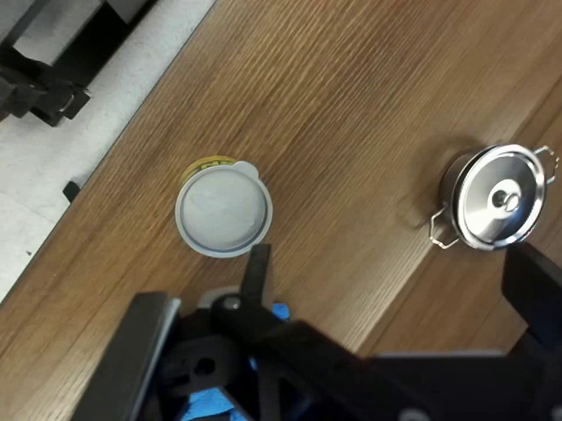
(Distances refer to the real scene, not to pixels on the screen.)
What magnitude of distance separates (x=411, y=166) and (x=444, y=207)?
0.166ft

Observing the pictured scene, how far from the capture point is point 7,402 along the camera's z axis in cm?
36.9

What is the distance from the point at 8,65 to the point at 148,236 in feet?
0.487

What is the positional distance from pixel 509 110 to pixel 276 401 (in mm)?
390

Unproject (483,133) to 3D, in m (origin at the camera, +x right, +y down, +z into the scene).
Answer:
(0.192, -0.074, 0.392)

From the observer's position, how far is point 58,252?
1.127ft

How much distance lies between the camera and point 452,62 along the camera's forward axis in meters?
0.371

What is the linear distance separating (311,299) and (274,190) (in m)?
0.111

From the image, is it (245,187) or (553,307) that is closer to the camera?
(553,307)

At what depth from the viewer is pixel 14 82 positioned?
0.787 feet

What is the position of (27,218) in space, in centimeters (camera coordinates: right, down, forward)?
(-51.8, 1.8, 93.8)

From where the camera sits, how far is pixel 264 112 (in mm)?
347

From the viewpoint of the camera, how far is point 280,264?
1.255 ft

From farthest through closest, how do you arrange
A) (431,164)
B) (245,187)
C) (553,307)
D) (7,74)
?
(431,164) → (245,187) → (7,74) → (553,307)

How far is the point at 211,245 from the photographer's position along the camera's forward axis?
1.081 ft

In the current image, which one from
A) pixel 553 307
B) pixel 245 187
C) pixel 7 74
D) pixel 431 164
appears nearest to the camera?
pixel 553 307

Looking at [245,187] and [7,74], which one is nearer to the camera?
[7,74]

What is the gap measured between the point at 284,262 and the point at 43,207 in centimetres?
74.2

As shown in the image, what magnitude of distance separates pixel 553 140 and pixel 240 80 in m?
0.313

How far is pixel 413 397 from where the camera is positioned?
0.071m

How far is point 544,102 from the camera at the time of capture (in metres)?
0.396

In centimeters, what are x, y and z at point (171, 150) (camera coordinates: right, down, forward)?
(-8.3, -4.6, 34.0)
